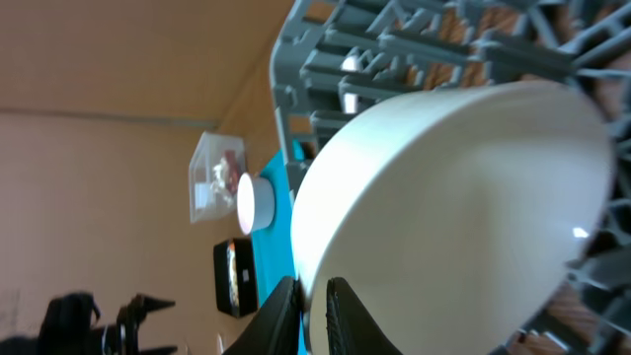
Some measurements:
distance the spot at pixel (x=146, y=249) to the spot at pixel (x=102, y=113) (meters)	0.465
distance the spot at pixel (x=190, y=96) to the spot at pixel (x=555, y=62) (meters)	0.905
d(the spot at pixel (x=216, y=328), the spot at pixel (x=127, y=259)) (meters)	0.377
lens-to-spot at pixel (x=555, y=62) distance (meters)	0.176
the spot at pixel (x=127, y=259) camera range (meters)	1.013
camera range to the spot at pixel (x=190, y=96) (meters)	0.915
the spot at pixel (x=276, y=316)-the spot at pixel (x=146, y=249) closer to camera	spot at pixel (x=276, y=316)
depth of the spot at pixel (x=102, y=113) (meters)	1.022
